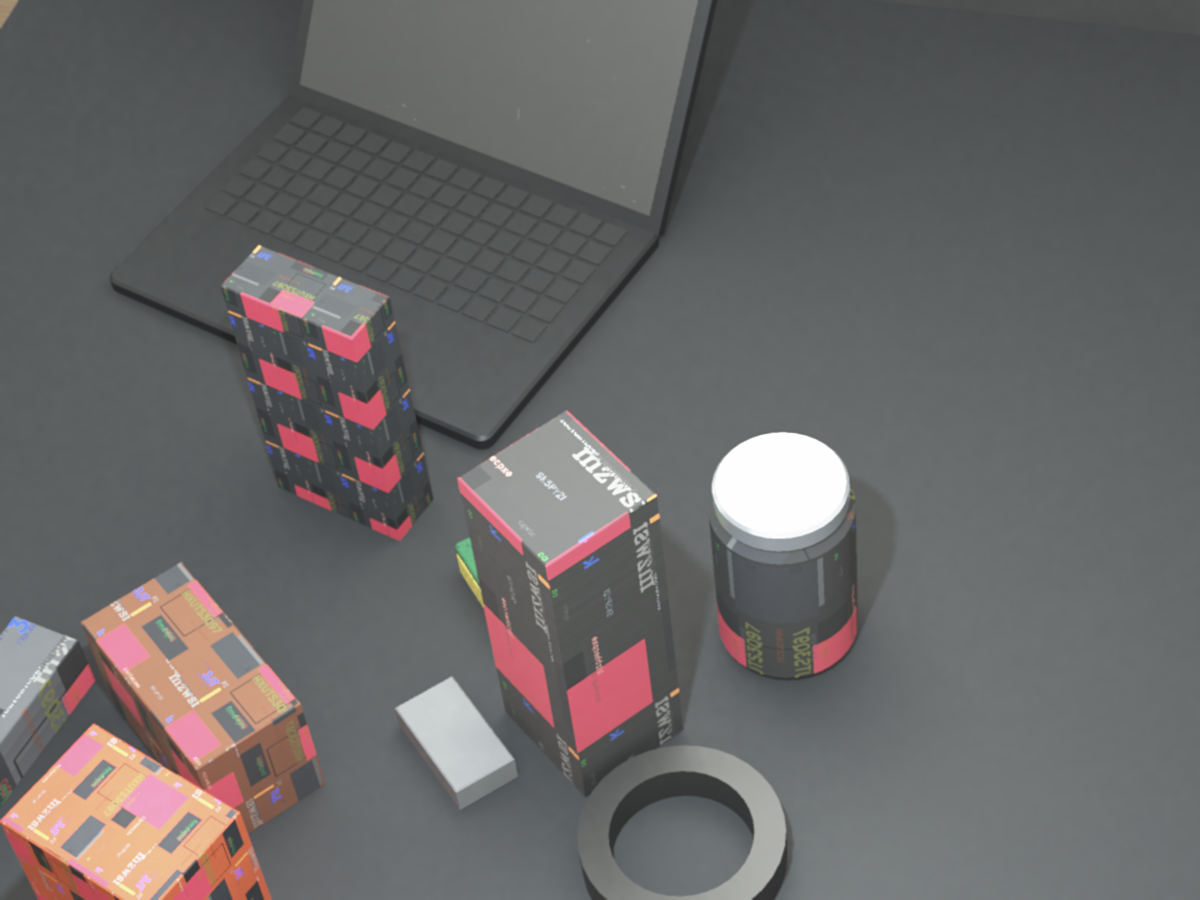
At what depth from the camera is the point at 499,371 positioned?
1551mm

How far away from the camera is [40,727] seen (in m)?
1.399

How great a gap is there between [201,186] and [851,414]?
1.562ft

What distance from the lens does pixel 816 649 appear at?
1.374 meters

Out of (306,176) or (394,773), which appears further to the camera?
(306,176)

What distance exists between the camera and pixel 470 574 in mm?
1441

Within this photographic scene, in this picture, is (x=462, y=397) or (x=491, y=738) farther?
(x=462, y=397)

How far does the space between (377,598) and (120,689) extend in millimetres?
163

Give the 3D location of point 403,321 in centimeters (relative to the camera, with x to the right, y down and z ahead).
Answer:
(-12.4, -8.1, 158.6)

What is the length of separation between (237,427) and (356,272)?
0.136 meters

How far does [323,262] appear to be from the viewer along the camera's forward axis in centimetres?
162.7

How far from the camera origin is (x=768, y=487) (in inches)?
52.01

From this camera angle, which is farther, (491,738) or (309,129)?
(309,129)

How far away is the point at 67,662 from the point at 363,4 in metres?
0.524

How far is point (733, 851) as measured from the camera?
52.23 inches

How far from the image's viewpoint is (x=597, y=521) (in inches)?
48.00

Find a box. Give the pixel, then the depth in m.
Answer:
(330, 390), 1.404 m

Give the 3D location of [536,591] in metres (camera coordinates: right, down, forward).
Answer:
(-0.031, 0.069, 1.237)
